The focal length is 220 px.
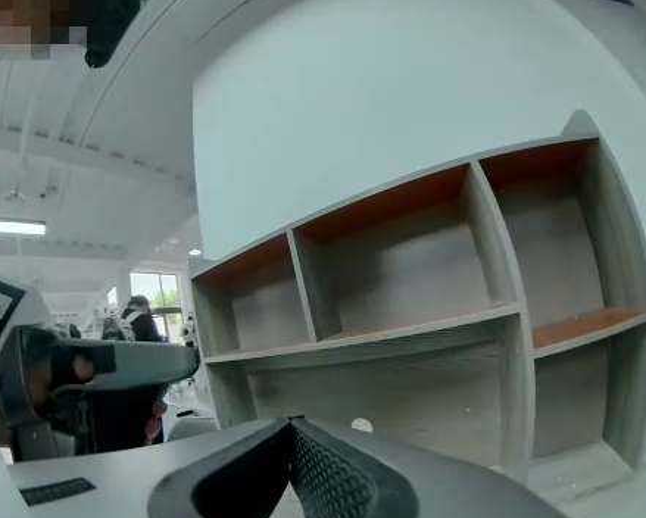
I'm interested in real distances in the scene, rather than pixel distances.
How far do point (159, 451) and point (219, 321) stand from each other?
546 millimetres

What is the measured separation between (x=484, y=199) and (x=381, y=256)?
0.219 m

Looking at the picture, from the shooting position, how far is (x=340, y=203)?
1.206 feet

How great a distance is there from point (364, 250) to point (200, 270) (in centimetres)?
38.2

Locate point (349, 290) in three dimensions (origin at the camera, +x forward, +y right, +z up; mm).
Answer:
(476, 58, -67)

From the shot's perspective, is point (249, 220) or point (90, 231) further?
point (90, 231)

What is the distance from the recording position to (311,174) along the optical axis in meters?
0.559

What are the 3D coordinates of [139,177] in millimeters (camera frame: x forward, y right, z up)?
(1760, -1759, 900)

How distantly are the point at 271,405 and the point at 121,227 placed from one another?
3.375m

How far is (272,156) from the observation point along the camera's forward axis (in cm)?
61.9

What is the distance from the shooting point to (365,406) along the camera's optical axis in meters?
0.416

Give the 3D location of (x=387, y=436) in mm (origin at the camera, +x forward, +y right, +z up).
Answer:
(384, 155, -376)

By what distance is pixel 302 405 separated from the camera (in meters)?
0.471

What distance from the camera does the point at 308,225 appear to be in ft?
1.328

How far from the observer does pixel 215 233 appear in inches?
26.48

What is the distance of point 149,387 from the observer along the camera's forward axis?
0.371ft

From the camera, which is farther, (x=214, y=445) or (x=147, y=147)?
(x=147, y=147)

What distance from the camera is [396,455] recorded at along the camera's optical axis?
5.7 centimetres

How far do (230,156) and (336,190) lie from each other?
42.3 centimetres

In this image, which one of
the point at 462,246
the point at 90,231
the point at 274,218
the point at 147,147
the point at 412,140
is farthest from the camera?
the point at 90,231

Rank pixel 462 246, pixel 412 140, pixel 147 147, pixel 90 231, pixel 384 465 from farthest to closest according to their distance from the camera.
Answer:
pixel 90 231 > pixel 147 147 > pixel 412 140 > pixel 462 246 > pixel 384 465

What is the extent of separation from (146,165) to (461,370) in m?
2.767

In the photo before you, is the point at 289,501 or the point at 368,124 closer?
the point at 289,501
